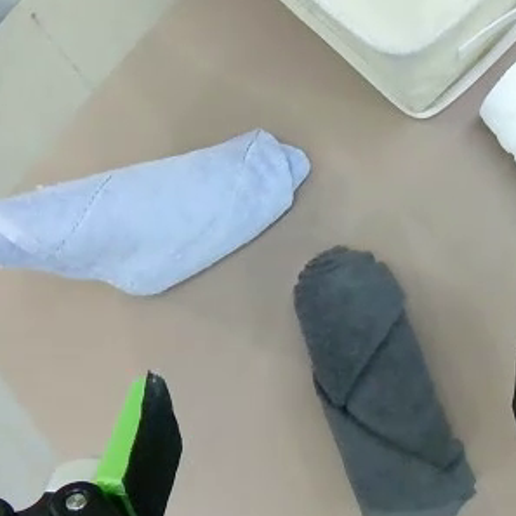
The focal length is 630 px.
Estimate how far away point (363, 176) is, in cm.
49.0
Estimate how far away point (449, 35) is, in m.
0.353
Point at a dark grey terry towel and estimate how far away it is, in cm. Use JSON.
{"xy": [410, 478], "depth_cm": 38.6}
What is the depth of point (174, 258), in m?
0.469
